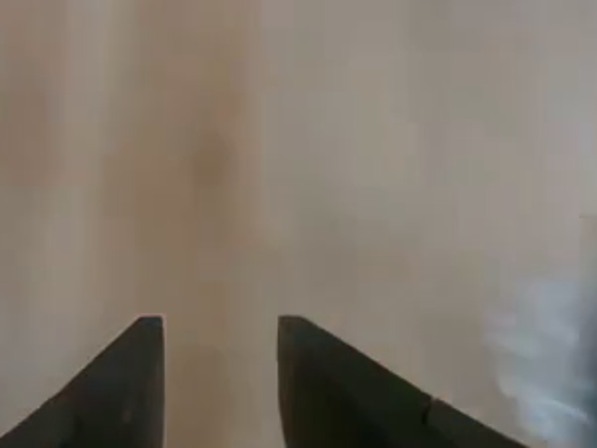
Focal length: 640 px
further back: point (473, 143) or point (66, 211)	Point (473, 143).
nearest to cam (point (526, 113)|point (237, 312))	Point (237, 312).
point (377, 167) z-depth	0.165m.
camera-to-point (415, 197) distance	0.165m.
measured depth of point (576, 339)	0.166m.
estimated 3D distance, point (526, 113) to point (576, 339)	0.058m.
